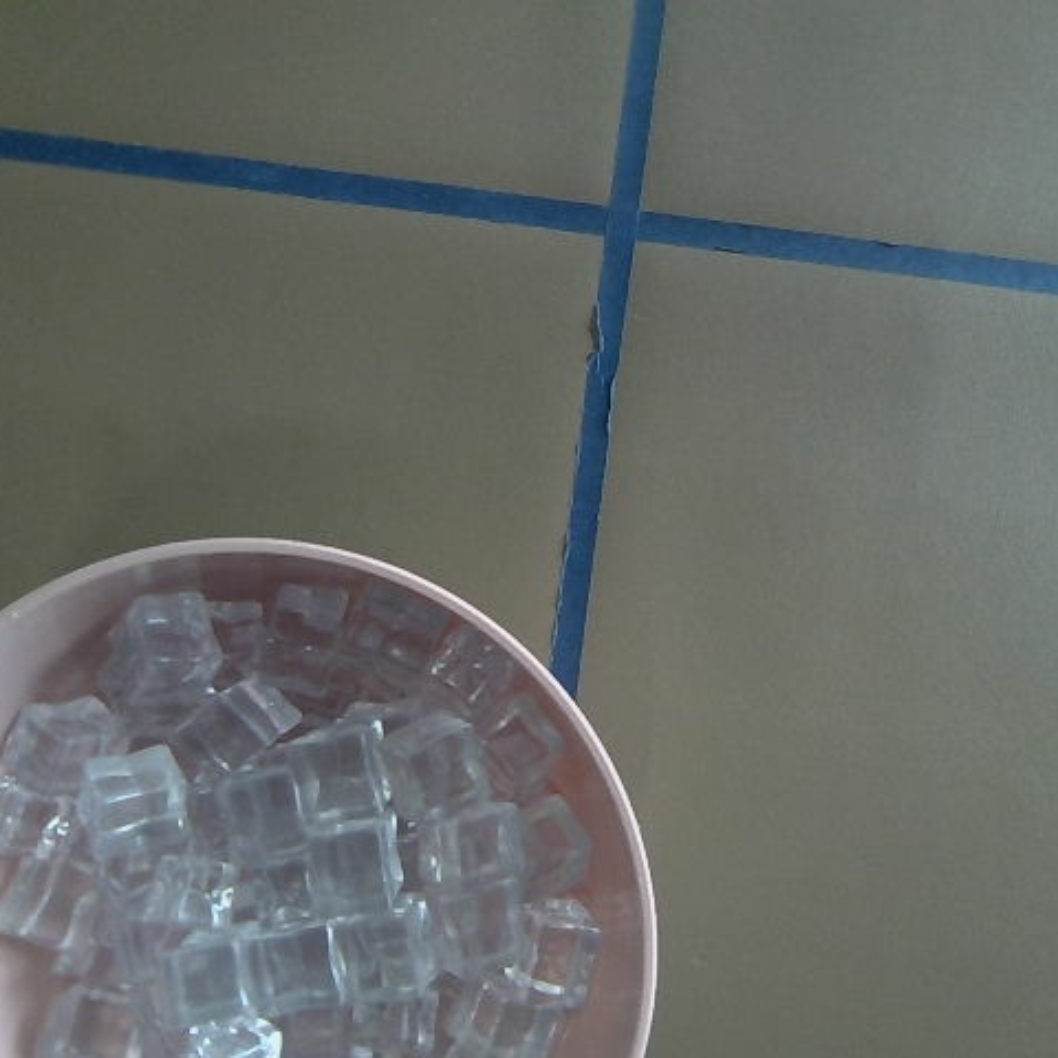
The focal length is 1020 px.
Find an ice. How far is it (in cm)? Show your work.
Position in the image: (133, 794)
Endpoints: (123, 756), (142, 851)
Apparent span = √((142 − 123)² + (851 − 756)²) = 97 px
True span ≈ 2.7 cm
Distance = focal length × true span / apparent span = 1020 × 2.7 / 97 = 28.4 cm
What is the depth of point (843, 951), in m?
0.349
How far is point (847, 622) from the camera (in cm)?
34.9
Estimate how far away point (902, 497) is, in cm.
34.9
